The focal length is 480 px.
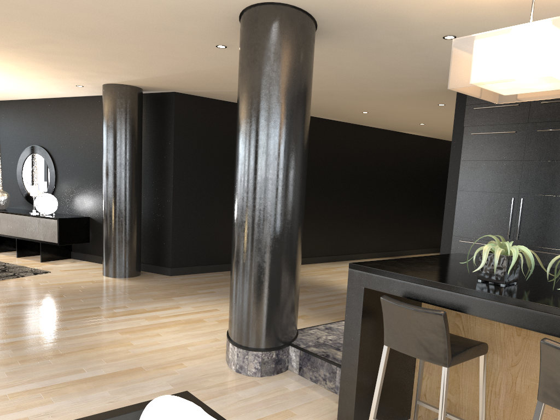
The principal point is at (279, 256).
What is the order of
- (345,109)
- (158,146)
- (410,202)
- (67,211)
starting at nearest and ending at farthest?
(158,146)
(345,109)
(67,211)
(410,202)

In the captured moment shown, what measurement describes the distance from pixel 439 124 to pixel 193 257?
203 inches

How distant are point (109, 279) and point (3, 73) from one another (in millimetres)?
3059

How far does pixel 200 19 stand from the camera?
3.80m

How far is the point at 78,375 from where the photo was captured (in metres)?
3.61

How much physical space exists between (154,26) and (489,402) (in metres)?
3.78

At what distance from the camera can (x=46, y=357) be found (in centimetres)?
393

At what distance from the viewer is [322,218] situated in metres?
9.32

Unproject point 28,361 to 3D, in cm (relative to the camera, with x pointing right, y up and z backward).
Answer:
(-199, -83, -382)

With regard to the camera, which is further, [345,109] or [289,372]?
[345,109]

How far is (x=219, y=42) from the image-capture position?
4396 mm

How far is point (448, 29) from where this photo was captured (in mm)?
3704

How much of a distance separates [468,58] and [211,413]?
2.13 m

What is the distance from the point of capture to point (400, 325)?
242 centimetres

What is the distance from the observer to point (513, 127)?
16.7 feet

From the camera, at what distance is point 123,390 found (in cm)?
339

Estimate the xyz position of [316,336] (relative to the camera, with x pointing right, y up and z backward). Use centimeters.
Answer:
(32, -68, -414)

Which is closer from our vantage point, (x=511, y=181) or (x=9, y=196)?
(x=511, y=181)

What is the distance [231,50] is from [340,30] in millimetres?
1247

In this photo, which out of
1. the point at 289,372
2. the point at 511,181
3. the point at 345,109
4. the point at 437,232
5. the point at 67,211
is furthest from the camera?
the point at 437,232

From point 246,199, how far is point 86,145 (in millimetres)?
5463

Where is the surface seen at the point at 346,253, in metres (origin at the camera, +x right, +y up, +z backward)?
(1.38, 0.06, -9.91)

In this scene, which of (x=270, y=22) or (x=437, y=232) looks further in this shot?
(x=437, y=232)
